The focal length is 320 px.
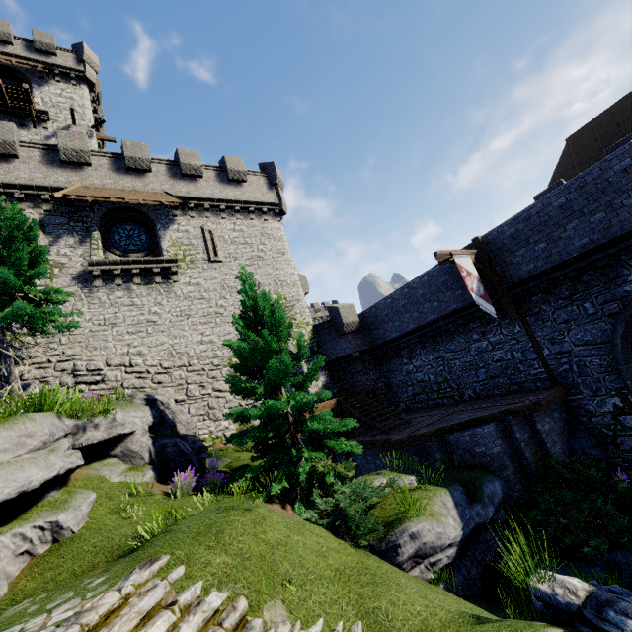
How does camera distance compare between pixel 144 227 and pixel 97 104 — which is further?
pixel 97 104

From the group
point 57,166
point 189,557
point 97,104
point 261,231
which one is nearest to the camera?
point 189,557

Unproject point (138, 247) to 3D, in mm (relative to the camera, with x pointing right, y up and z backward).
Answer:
(-10307, 3991, -18375)

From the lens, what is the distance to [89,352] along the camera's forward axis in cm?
1471

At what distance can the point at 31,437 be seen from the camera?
249 inches

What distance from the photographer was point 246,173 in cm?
2208

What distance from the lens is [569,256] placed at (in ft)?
38.3

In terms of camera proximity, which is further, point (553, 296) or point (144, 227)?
point (144, 227)

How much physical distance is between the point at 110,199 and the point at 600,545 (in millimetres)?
23008

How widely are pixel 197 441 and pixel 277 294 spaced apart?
11.3m

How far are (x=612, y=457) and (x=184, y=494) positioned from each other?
48.9 ft

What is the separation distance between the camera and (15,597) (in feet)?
15.6

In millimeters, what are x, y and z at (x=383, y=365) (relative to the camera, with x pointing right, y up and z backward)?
(4569, -3368, -21344)

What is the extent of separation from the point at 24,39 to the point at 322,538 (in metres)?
38.5

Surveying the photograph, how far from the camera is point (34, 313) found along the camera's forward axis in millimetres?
10602

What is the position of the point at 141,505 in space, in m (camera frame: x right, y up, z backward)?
(-4.07, -4.41, -7.37)

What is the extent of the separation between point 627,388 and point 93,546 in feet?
52.3

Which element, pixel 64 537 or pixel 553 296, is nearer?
pixel 64 537

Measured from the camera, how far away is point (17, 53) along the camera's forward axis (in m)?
23.5

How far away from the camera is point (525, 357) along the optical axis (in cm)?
1381

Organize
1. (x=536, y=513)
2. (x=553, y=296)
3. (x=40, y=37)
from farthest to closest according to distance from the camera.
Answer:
1. (x=40, y=37)
2. (x=553, y=296)
3. (x=536, y=513)

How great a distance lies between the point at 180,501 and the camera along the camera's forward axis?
7.87 m

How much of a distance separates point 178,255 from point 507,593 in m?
19.4
